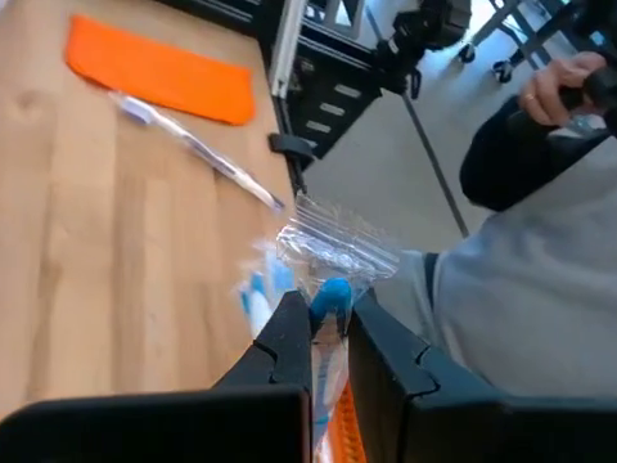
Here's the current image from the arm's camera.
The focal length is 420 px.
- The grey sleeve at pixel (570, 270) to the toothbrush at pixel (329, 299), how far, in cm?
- 57.3cm
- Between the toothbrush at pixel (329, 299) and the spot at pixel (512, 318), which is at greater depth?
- the spot at pixel (512, 318)
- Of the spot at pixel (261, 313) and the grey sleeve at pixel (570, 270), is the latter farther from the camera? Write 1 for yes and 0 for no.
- 1
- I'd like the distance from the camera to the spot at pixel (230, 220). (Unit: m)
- 0.391m
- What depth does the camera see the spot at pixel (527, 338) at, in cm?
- 57.1cm
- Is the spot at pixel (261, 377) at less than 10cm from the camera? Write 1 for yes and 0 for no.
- 1
